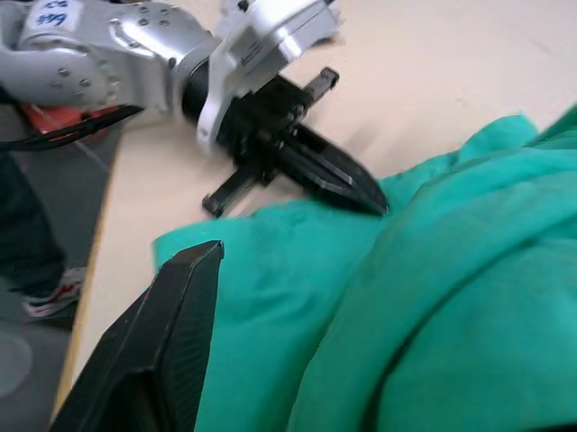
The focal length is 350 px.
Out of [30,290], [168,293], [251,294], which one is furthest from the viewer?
[30,290]

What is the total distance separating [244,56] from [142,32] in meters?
0.080

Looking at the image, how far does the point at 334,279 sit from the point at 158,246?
3.93 inches

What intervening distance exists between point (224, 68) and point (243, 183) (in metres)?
0.069

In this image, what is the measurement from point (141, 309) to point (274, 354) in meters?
0.103

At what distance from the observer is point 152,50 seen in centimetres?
20.6

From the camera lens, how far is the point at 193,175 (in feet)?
0.813

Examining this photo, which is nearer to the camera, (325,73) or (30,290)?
(325,73)

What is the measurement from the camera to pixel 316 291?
0.586ft

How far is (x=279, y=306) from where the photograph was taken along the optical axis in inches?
6.86

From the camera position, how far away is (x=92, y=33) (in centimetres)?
19.8

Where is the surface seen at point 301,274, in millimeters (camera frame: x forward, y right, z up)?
(185, 6, -32)

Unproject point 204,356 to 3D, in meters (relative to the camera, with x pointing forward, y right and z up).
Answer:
(0.080, -0.020, -0.033)

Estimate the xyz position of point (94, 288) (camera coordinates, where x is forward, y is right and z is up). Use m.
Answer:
(0.194, -0.109, -0.041)

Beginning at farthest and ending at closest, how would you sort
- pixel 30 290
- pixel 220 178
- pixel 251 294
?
pixel 30 290, pixel 220 178, pixel 251 294

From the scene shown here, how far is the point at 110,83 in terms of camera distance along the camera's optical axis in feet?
0.698

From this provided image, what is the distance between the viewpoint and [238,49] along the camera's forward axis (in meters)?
0.171

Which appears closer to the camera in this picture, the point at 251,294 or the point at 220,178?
the point at 251,294

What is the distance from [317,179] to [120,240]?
125mm

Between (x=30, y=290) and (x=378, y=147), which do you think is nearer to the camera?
(x=378, y=147)

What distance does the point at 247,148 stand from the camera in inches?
8.58

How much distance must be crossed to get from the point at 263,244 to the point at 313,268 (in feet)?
0.100

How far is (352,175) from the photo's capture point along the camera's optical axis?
21.0 centimetres
